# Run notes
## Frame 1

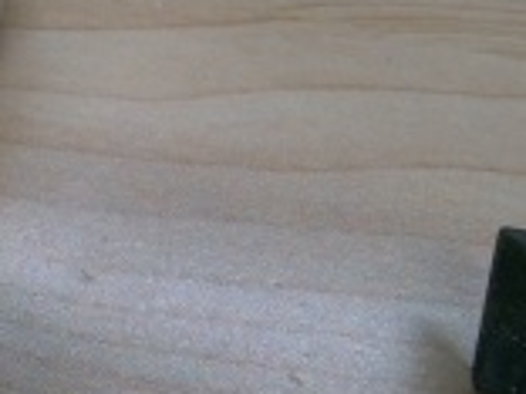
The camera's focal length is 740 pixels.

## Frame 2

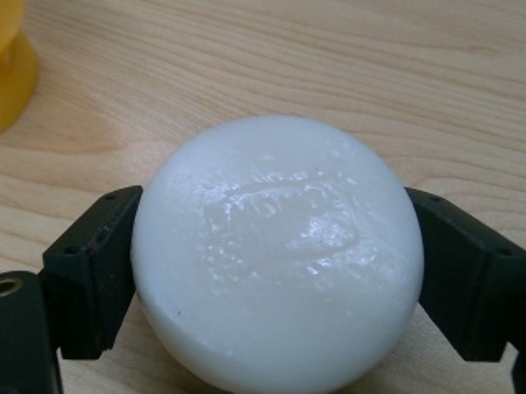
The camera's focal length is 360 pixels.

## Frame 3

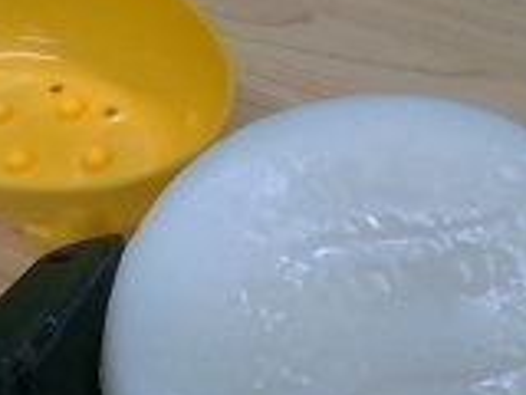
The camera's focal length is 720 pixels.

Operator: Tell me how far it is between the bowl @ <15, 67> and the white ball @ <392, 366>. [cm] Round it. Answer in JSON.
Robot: {"value_cm": 17}
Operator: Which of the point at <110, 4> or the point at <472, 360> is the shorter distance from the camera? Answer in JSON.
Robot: {"value": "point at <472, 360>"}
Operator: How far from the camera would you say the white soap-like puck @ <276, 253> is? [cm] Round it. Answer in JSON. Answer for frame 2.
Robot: {"value_cm": 7}
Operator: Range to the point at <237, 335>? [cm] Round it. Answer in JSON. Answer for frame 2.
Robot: {"value_cm": 7}
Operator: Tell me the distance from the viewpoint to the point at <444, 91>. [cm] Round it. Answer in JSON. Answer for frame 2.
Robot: {"value_cm": 14}
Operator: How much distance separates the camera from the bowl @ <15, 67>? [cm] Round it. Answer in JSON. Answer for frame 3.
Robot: {"value_cm": 21}
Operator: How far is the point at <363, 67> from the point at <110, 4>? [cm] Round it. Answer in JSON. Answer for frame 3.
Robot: {"value_cm": 8}
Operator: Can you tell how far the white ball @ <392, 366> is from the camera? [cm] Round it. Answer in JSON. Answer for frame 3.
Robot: {"value_cm": 7}
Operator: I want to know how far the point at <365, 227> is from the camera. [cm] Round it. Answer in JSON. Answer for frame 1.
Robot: {"value_cm": 12}
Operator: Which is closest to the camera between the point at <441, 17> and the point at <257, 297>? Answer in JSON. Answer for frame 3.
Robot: {"value": "point at <257, 297>"}
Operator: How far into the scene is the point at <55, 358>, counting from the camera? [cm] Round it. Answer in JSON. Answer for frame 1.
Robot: {"value_cm": 10}
